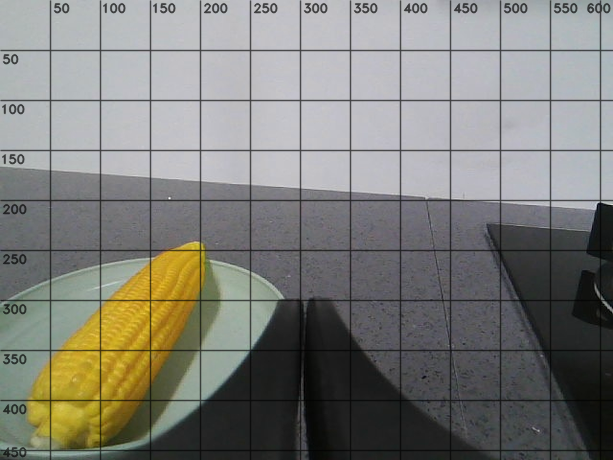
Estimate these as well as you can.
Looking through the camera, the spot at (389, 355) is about 30.6 cm away.
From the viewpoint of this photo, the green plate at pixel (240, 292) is 35.0 cm away.
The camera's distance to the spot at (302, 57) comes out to 60.7 cm.
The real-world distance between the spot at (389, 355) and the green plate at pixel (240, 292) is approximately 11.6 cm.
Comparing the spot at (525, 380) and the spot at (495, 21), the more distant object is the spot at (495, 21).
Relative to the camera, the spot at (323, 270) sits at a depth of 41.4 cm.
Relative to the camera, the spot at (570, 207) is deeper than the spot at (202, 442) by 55.2 cm.
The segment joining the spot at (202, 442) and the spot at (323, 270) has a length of 35.6 cm.
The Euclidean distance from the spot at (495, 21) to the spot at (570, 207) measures 25.2 cm.
